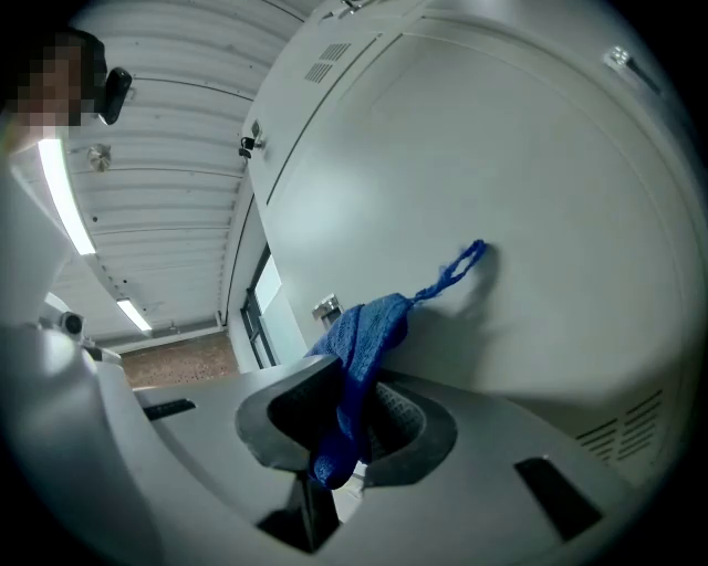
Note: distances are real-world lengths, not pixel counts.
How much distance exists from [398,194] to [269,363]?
3.253 m

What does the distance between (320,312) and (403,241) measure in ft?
0.329

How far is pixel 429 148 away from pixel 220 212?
7.248 ft

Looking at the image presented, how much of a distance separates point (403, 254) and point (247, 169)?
73.90 inches

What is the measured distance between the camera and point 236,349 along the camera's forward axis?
3.121 m

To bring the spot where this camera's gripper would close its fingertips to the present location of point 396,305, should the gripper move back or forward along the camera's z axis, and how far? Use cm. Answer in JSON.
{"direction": "back", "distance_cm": 1.9}

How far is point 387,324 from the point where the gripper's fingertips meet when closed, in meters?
0.047

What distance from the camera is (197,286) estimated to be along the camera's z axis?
2.250m

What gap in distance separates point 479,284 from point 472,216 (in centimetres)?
3.4

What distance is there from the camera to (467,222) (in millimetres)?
71

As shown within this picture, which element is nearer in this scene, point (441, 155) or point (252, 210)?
point (441, 155)

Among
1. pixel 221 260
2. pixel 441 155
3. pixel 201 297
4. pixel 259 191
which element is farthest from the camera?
pixel 201 297

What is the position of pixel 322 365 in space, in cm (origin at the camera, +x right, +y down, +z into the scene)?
(-1.6, 4.6, 8.2)

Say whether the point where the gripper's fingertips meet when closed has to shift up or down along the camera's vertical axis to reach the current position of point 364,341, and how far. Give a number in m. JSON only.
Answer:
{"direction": "up", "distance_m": 0.020}

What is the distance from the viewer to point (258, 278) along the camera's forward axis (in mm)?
2500

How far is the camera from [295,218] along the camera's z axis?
0.172 metres

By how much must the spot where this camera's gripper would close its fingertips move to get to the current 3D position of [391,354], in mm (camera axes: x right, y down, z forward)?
(36, 5, 11)

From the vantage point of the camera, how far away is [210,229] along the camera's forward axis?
162.0cm

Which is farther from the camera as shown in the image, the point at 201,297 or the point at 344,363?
the point at 201,297

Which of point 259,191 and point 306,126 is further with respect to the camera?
point 259,191

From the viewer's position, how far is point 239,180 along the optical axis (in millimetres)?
1363

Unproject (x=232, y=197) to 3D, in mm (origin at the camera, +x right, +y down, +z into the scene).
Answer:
(-1283, -869, 1473)

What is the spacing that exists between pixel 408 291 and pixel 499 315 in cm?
5.1

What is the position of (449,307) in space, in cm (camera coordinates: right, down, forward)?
(5.2, 1.6, 8.2)

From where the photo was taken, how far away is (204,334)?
9.962 ft

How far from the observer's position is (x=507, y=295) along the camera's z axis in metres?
0.062

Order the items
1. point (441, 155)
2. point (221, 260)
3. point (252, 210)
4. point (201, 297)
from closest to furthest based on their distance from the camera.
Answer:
point (441, 155), point (252, 210), point (221, 260), point (201, 297)
